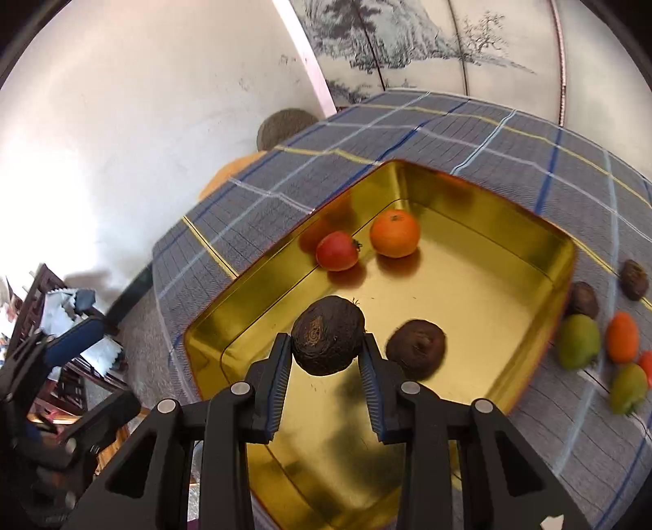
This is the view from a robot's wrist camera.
Hey, how wide's the dark brown fruit @ (329, 332), in cm? Leave out the unit.
Answer: 3.2
Estimate how far the dark brown fruit @ (329, 332) lies from the orange fruit @ (395, 234) in the physical scene. I need it in cm. Leave out the unit.
Answer: 10.3
Which lies at the greater depth: the dark brown fruit @ (329, 332) or the orange fruit @ (395, 234)?
Answer: orange fruit
